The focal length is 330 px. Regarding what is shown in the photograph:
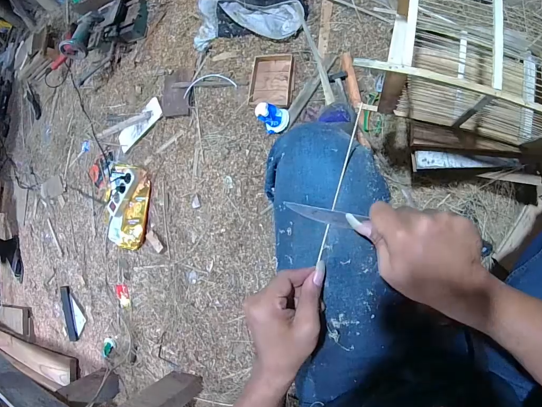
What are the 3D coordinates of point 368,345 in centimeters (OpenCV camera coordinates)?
(11.4, 17.4, 35.8)

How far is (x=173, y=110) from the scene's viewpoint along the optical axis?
100.3 cm

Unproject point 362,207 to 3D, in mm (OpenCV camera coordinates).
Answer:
(96, 4, 336)

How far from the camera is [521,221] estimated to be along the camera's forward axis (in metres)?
0.64

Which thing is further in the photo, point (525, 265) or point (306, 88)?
point (306, 88)

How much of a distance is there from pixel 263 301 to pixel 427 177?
0.54 m

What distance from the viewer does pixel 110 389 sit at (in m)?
1.07

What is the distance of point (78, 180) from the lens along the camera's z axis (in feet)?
4.05

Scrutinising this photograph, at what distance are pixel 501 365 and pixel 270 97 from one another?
2.755 feet

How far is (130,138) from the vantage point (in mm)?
1090

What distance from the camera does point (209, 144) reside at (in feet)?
3.17

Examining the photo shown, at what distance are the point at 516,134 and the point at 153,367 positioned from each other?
4.228ft

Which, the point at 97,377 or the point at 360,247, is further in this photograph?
the point at 97,377

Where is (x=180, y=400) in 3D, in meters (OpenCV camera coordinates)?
(-0.306, 0.597, 0.851)

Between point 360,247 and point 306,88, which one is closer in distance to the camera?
point 360,247

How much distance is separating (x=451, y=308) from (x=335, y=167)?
18.5 centimetres

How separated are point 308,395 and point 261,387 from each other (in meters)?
0.14

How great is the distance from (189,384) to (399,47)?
101.6cm

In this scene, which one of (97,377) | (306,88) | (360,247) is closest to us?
(360,247)

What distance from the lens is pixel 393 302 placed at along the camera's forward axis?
378 millimetres

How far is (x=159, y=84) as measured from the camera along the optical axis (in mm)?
1022

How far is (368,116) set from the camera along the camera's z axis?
804 mm

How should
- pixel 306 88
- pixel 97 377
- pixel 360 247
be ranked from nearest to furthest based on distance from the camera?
pixel 360 247
pixel 306 88
pixel 97 377
